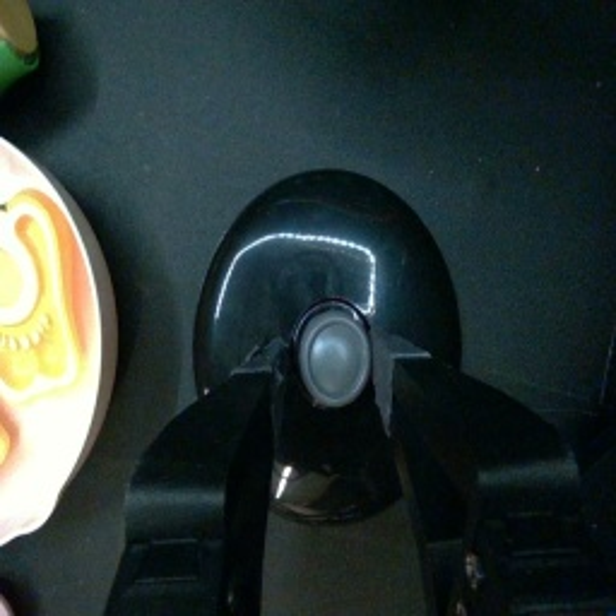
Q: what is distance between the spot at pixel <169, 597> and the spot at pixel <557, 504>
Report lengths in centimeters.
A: The spot at pixel <169, 597> and the spot at pixel <557, 504> are 7.2 centimeters apart.
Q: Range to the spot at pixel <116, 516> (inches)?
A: The distance from the camera to the spot at pixel <116, 516> is 6.5 inches.
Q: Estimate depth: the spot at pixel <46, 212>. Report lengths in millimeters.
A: From the viewpoint of this photo, the spot at pixel <46, 212> is 137 millimeters away.
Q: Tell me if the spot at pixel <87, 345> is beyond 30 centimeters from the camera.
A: No.
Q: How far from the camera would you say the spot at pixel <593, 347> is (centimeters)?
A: From the lens, the spot at pixel <593, 347> is about 16.4 centimeters away.
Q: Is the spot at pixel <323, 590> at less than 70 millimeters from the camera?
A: No.
